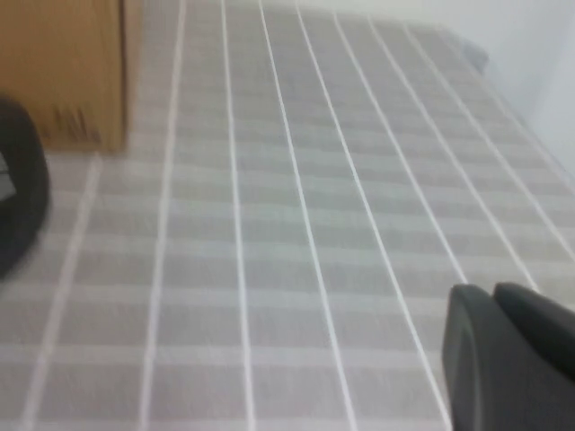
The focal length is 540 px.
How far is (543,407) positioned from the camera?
0.238 ft

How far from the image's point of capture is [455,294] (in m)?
0.113

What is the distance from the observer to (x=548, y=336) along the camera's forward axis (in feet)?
0.304

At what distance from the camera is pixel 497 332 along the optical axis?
9.4 cm

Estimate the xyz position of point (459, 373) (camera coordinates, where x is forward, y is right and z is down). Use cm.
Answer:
(10.5, 3.5, 3.0)

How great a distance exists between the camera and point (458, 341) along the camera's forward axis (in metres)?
0.107

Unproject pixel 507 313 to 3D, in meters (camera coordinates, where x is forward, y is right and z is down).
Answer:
(0.101, 0.042, 0.017)

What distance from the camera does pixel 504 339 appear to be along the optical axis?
0.092 meters

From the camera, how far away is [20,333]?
26.6cm

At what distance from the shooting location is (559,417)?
7.0cm

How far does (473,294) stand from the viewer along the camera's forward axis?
11.0 cm
